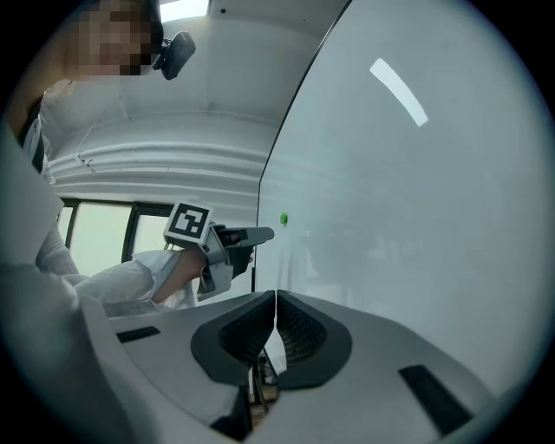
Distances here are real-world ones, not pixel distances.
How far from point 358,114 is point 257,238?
0.249m

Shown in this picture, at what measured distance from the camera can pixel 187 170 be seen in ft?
3.855

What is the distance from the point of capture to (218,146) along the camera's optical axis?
3.080 ft

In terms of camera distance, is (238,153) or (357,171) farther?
(238,153)

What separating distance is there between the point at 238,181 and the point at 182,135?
1.122 metres

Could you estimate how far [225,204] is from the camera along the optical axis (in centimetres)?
138.7

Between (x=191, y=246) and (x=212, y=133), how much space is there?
1.974 m

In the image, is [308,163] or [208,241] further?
[308,163]

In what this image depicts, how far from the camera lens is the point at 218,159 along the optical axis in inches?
41.62

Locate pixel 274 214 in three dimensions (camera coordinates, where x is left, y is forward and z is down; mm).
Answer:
(7, 450, -32)

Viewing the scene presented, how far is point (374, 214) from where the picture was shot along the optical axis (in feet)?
0.360

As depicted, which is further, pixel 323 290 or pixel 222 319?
pixel 323 290

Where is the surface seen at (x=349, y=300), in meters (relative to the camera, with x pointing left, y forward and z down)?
(-0.080, 0.123, 0.085)

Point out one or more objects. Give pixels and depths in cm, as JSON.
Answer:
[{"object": "magnet", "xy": [284, 220], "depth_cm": 33.4}]

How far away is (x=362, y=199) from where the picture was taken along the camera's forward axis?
124mm

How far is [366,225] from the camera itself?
0.118 meters

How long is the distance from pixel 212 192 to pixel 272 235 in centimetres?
136.9

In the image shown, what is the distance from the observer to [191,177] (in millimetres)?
1291
